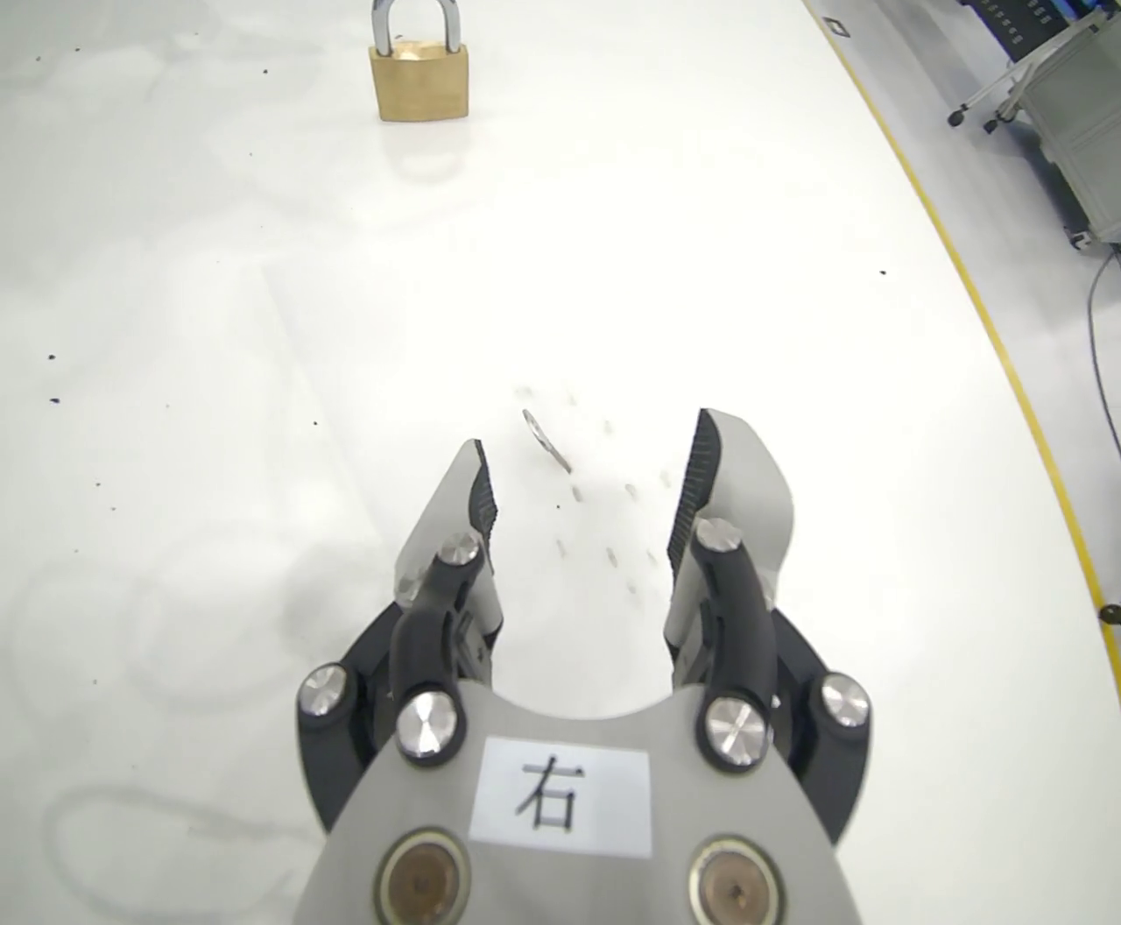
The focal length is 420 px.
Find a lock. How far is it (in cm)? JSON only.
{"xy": [420, 81], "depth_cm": 19.2}
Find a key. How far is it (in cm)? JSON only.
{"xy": [547, 445], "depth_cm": 17.6}
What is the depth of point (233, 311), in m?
0.167
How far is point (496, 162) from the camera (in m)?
0.210
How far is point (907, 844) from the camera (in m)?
0.164
